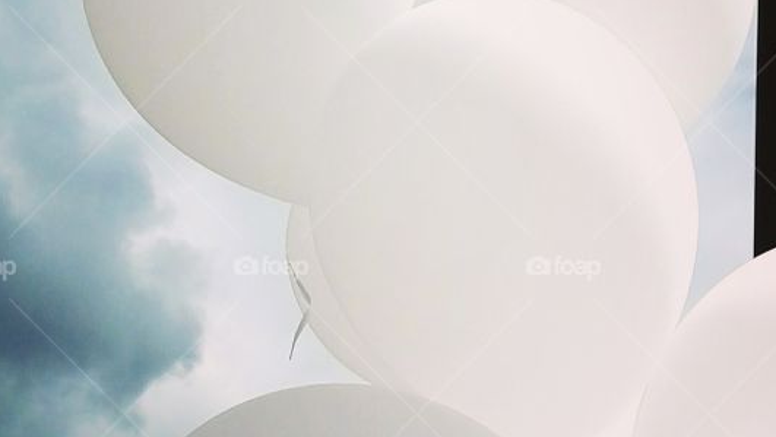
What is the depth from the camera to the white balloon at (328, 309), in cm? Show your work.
Edges: (293, 208), (377, 383)
Physical size across the line of sight ≈ 17.2 cm
Size in the image = √((377 - 293)² + (383 - 208)²) = 194 px
Focal length ≈ 1580 px
Distance from the camera = focal length · physical size / size in the image = 1580 · 17.2 / 194 = 140.1 cm
